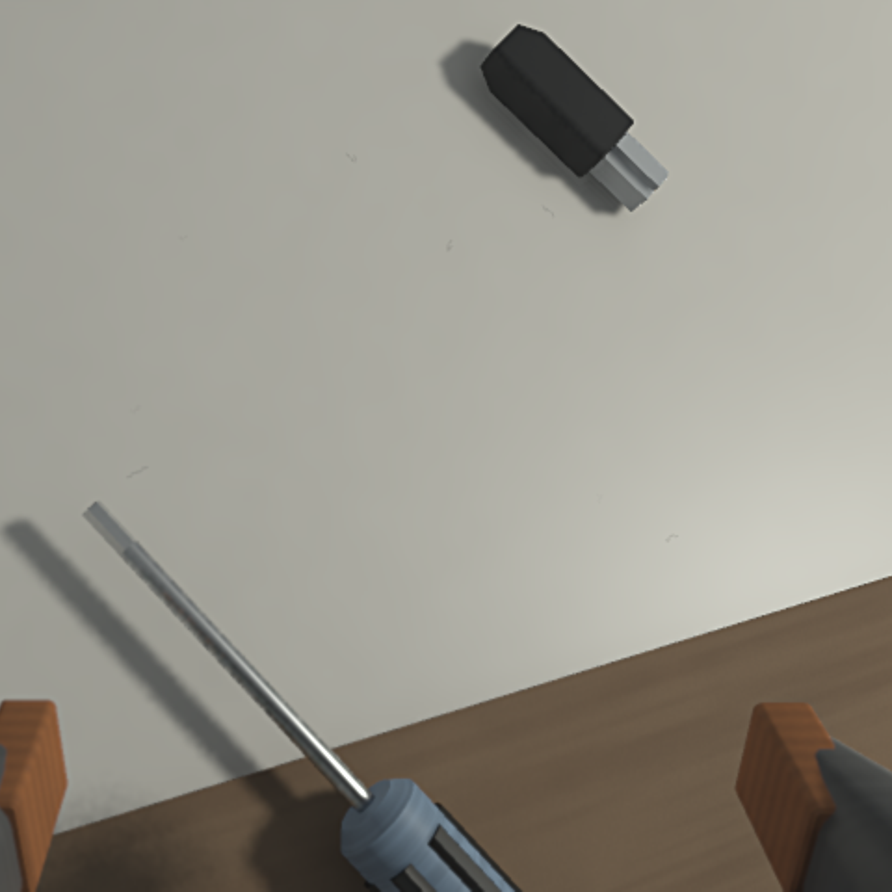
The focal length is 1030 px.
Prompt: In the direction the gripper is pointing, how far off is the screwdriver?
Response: Around 2 centimetres.

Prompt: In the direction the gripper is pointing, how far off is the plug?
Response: Around 14 centimetres.

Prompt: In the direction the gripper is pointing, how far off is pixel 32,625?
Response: Around 4 centimetres.

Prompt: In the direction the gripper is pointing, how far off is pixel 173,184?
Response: Around 11 centimetres.

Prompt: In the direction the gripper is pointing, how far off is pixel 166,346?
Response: Around 8 centimetres.

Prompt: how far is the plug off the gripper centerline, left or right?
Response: 5 centimetres right.

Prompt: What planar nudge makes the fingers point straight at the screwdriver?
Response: 0 centimetres left; 3 centimetres down.

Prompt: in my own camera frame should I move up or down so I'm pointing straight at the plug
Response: Up.

